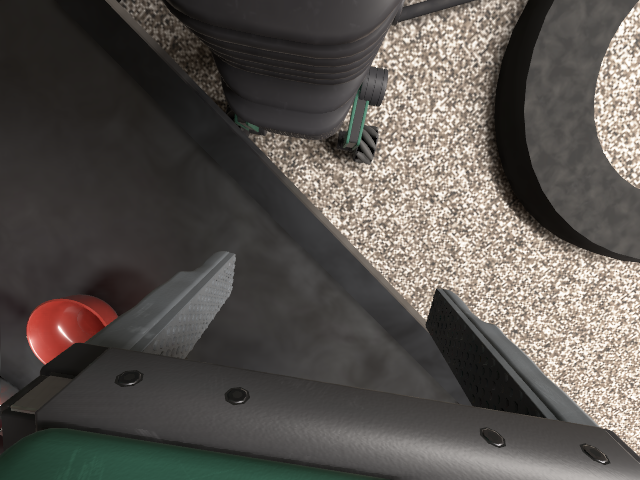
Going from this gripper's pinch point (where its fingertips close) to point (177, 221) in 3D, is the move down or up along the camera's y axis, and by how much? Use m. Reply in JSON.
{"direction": "up", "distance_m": 0.046}

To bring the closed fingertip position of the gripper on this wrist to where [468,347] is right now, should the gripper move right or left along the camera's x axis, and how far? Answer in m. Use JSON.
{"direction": "right", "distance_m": 0.054}

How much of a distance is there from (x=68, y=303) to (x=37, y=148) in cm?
14.9

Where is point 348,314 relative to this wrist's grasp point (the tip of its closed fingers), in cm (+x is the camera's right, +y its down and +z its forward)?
(2.2, 4.8, 15.5)

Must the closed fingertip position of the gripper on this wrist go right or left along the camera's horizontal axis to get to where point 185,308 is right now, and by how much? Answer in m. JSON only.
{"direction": "left", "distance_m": 0.054}

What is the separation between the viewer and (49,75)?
289 millimetres

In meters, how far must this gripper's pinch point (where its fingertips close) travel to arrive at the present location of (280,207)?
0.14

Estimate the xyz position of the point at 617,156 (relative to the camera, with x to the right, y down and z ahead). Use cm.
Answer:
(100.2, -28.1, 110.9)

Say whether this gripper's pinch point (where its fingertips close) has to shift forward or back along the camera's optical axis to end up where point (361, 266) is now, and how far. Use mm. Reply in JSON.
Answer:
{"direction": "forward", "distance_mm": 137}

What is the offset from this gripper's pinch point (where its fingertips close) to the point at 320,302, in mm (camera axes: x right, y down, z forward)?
(-7, 36, 152)

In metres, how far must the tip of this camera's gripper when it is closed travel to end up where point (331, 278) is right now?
0.15

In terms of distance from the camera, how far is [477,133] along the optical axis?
3.606 ft

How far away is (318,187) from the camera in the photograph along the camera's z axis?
1.15 meters

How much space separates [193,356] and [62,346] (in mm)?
126

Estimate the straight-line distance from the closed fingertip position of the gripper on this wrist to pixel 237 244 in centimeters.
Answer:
16.6

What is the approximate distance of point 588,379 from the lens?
131.4 centimetres

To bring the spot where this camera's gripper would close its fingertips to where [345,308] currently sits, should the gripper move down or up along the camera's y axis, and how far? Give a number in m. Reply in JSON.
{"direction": "down", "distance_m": 0.042}

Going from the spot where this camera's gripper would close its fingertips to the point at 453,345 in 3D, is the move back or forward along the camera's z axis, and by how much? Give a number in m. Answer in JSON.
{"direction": "back", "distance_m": 0.035}

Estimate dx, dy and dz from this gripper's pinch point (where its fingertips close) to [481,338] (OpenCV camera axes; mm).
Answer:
(57, 11, -52)

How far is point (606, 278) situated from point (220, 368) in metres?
1.57
